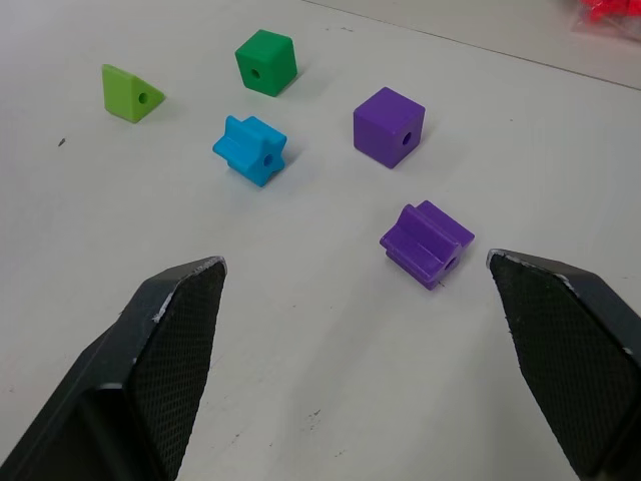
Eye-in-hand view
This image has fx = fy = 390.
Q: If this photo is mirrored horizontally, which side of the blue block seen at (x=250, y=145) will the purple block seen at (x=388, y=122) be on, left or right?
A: left
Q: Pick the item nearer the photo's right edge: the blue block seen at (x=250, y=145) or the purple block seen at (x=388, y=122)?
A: the purple block
